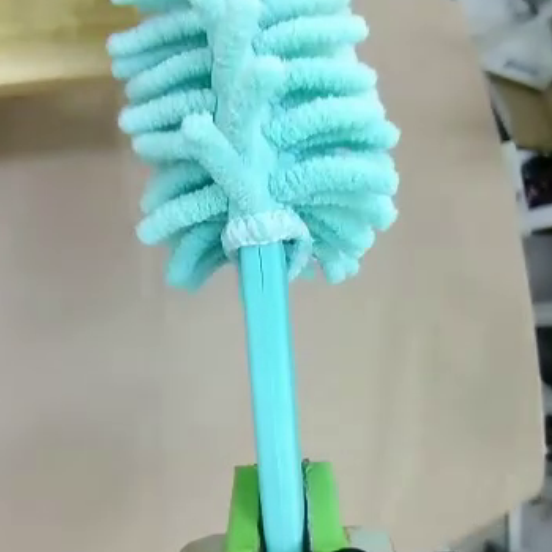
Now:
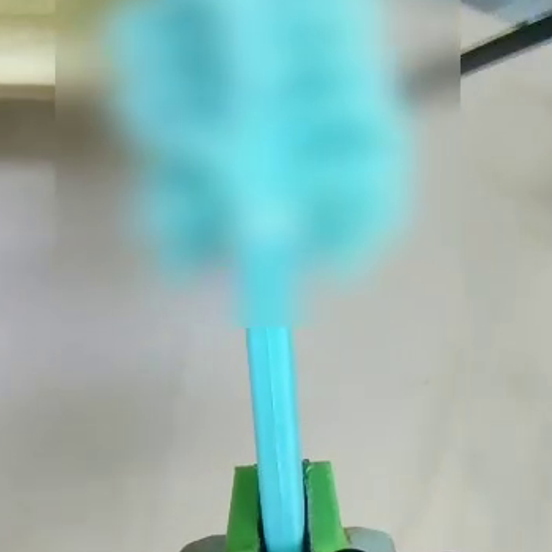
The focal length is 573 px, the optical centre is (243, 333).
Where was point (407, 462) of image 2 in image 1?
[372, 368]
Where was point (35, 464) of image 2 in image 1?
[55, 401]
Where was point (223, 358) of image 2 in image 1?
[196, 294]
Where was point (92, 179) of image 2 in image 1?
[69, 165]
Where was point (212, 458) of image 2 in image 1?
[200, 378]
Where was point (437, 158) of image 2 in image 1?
hidden
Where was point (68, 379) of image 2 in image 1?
[73, 326]
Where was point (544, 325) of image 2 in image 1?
[478, 238]
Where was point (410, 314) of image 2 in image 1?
hidden
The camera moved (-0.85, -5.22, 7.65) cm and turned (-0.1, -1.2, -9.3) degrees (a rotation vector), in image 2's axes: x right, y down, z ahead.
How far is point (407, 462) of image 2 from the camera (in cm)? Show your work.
Same point in image 1: (372, 368)
Lens distortion: too large to triangulate
Estimated depth ≈ 43.4 cm
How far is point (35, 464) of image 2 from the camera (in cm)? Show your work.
Same point in image 1: (55, 401)
Lens distortion: too large to triangulate
Estimated depth ≈ 32.3 cm
